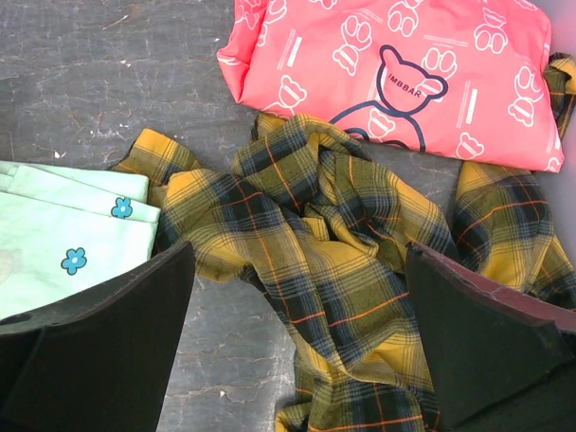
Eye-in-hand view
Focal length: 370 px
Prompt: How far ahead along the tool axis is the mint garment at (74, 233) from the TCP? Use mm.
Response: approximately 128 millimeters

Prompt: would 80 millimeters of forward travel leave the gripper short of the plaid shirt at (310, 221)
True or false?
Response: true

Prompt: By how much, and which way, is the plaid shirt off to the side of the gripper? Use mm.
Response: right: 9 millimeters

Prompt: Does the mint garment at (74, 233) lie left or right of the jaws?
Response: left

